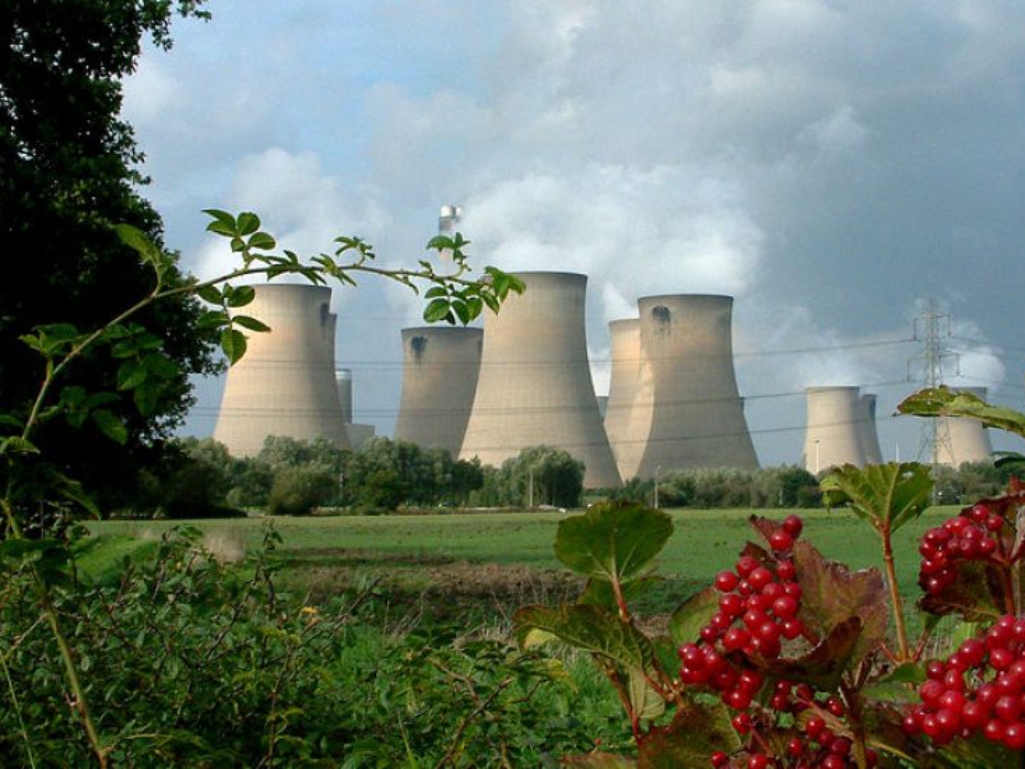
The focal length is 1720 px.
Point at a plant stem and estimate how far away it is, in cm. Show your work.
Pixel: (894, 589)
Edge pixels: (884, 527), (912, 659)
Size in the image = √((912 − 884)² + (659 − 527)²) = 135 px
True size ≈ 5.3 cm
Depth = focal length × true size ÷ size in the image = 1720 × 5.3 ÷ 135 = 67.5 cm
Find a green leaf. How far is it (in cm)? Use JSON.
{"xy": [989, 417], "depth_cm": 71.8}
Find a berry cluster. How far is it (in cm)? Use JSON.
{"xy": [1003, 690], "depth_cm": 65.8}
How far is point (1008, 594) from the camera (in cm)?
67.8
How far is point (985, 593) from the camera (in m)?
0.68
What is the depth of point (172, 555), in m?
0.93
